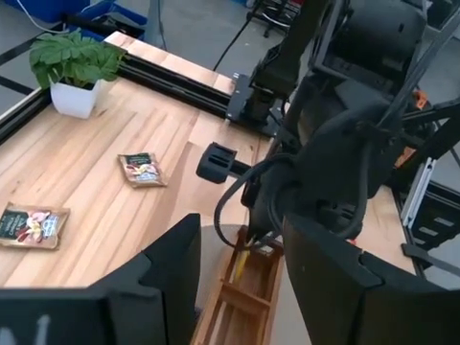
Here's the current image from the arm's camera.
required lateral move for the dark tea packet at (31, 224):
left
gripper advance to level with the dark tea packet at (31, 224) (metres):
0.244
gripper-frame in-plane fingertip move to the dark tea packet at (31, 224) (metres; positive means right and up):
-0.241, -0.134
